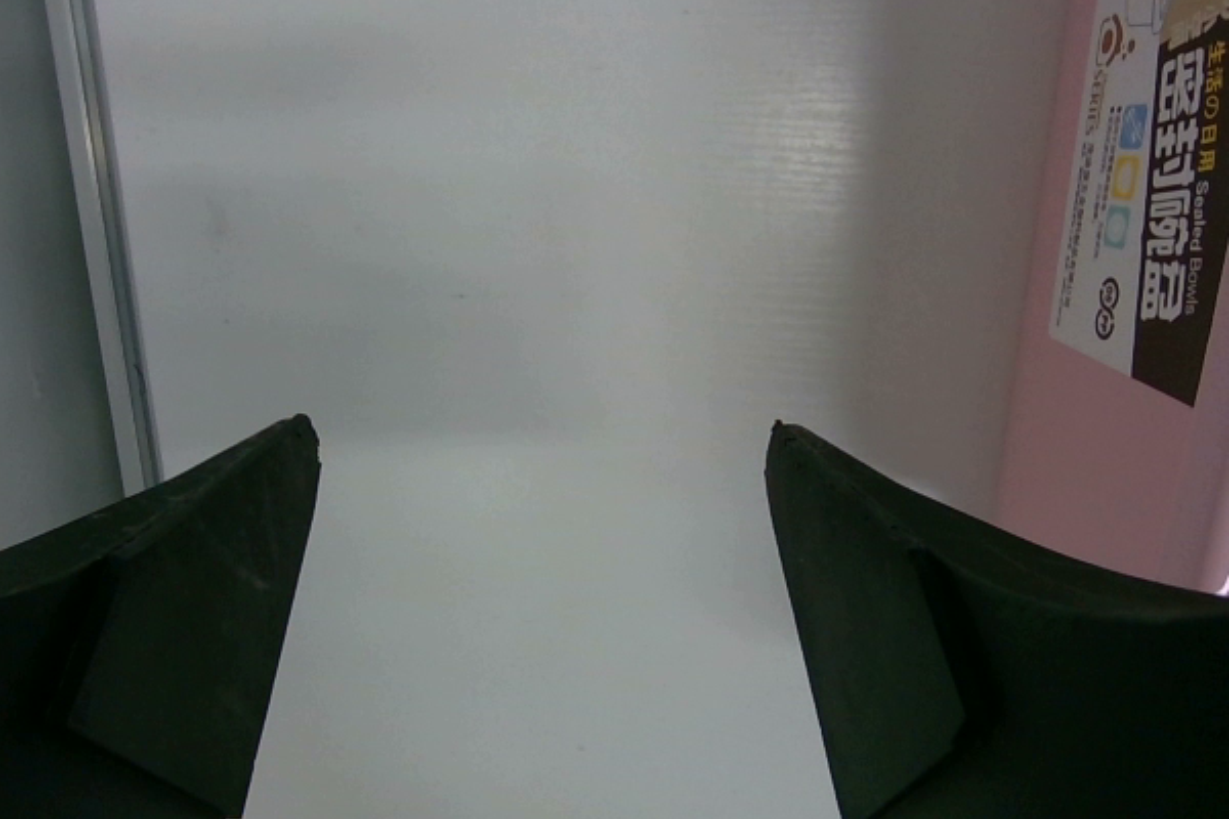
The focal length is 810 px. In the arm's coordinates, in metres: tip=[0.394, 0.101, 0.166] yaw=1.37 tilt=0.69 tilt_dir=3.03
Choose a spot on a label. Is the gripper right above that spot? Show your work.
Label: pixel (1143, 236)
Where the gripper would land: (591, 314)
Error right in the picture ≈ 0.149 m
Error up in the picture ≈ 0.033 m
Picture right, in the arm's axes = (cos(yaw), sin(yaw)) = (cos(1.37), sin(1.37)) = (0.199, 0.980)
Picture up, in the arm's axes = (-sin(yaw), cos(yaw)) = (-0.980, 0.199)
Move = error right · picture right + error up · picture up = 0.149 · (0.199, 0.980) + 0.033 · (-0.980, 0.199) = (-0.003, 0.153) m
Goal = tip + move = (0.394, 0.101) + (-0.003, 0.153) = (0.391, 0.254) m
Length of the move = √((-0.003)² + 0.153²) = 0.153 m
Lined up (within 0.02 m)? 0.153 ≥ 0.02, so no
